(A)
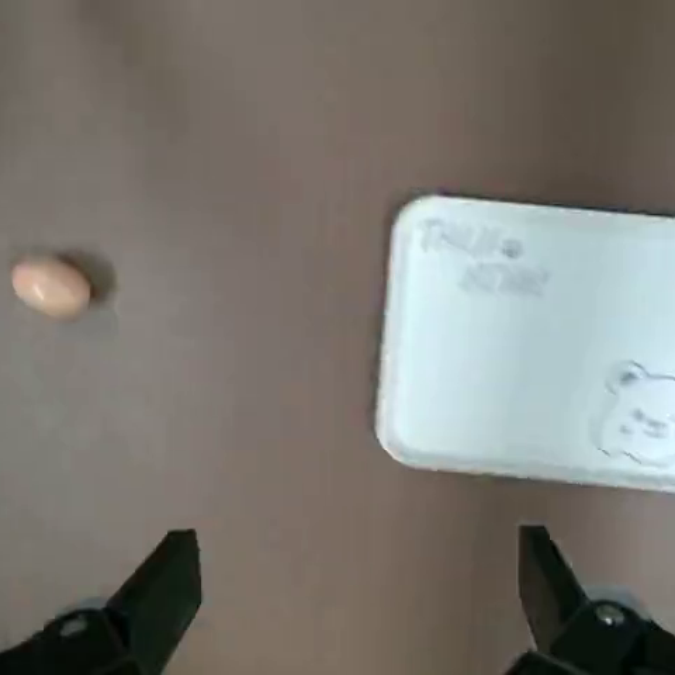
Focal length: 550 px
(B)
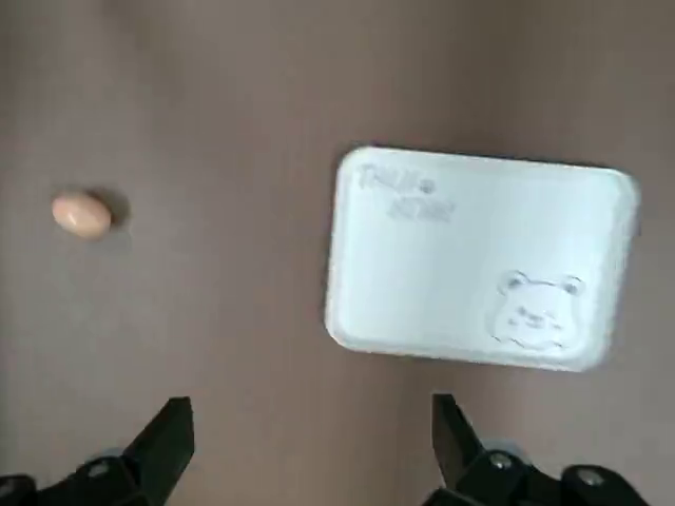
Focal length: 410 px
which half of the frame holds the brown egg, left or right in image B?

Left.

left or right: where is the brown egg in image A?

Left.

